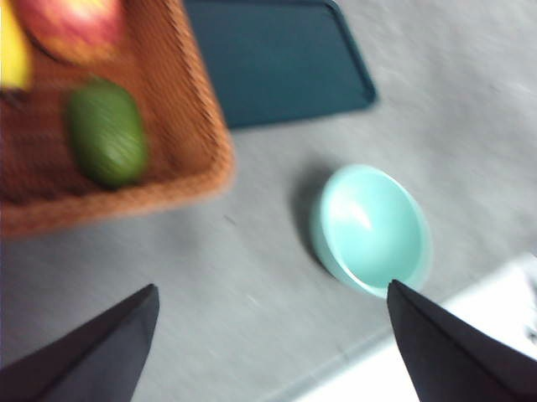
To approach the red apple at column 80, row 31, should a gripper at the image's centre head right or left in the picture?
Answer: Left.
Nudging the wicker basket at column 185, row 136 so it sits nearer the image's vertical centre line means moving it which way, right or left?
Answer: Right.
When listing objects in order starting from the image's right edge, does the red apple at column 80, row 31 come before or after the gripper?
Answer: After.
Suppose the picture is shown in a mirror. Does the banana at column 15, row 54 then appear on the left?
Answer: No.
